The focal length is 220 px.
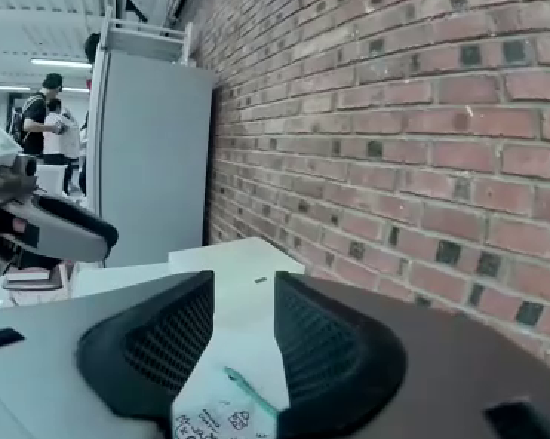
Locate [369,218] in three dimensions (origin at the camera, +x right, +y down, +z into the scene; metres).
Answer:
(0.216, 0.003, 0.506)

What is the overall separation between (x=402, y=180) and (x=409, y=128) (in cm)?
10.6

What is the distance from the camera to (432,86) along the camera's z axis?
1.116 ft

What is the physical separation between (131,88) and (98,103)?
0.157m

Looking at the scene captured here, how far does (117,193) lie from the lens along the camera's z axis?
0.837 metres

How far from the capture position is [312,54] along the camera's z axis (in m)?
0.536

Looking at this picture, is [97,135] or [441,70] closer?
[441,70]

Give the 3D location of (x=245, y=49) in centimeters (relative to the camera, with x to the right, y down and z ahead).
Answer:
(-11.4, -74.3, 79.2)

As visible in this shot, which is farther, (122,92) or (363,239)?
(122,92)

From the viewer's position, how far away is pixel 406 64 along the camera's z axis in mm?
362

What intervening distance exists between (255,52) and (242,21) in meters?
0.261

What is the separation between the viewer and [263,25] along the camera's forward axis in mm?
673

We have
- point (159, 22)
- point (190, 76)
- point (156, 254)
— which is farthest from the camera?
point (159, 22)

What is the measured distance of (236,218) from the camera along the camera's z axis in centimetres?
100.6

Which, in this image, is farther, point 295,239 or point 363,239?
point 295,239

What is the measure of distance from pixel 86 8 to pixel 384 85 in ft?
12.218

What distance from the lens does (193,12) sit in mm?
1309

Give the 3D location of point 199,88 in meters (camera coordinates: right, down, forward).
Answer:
(-0.358, -0.623, 0.901)

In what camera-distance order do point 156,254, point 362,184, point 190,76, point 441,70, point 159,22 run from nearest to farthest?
1. point 441,70
2. point 362,184
3. point 190,76
4. point 156,254
5. point 159,22

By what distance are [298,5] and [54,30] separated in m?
4.065

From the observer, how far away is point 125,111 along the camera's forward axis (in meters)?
0.739

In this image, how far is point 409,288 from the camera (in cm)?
45.1

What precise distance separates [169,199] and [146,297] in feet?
3.371
